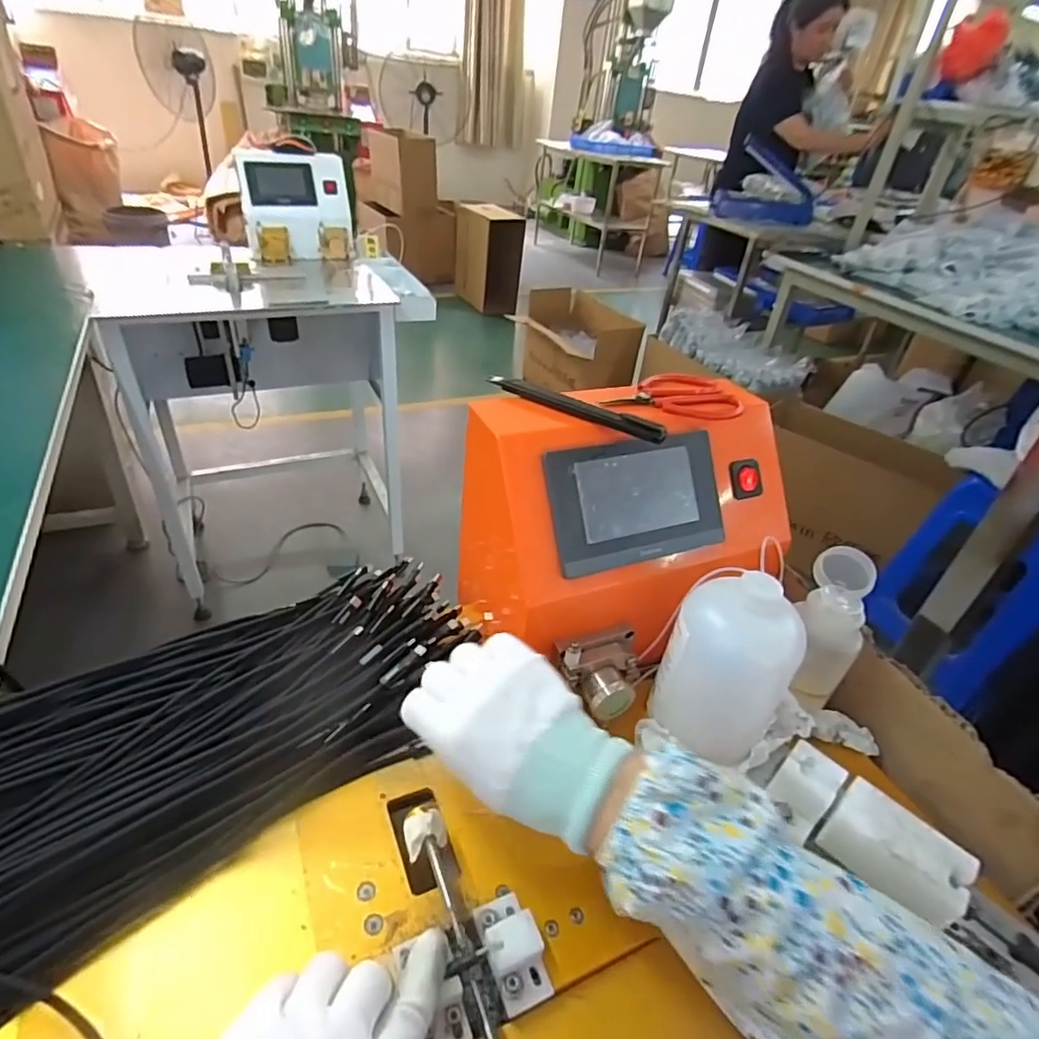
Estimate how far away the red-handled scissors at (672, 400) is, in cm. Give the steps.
Edges: (606, 399), (738, 416)
Actual size across the view ≈ 10.4 cm
Apparent size = √((738 − 606)² + (416 − 399)²) = 133 px
Focal length ≈ 590 px
Depth = focal length × actual size ÷ apparent size = 590 × 10.4 ÷ 133 = 46.1 cm
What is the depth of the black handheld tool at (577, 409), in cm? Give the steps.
Edges: (489, 378), (666, 437)
Actual size across the view ≈ 13.1 cm
Apparent size = √((666 − 489)² + (437 − 378)²) = 187 px
Depth = focal length × actual size ÷ apparent size = 590 × 13.1 ÷ 187 = 41.3 cm
